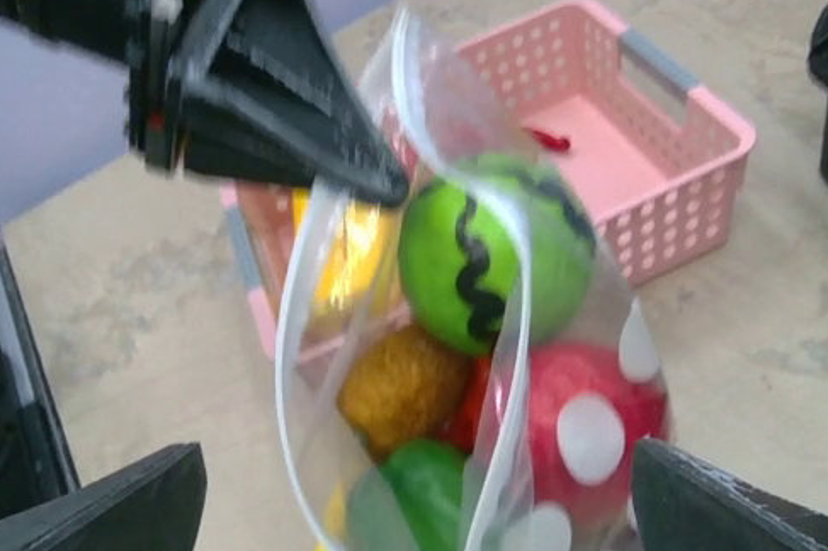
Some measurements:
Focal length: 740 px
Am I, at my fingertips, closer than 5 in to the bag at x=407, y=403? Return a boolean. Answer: false
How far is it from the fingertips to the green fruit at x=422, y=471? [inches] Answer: 5.6 in
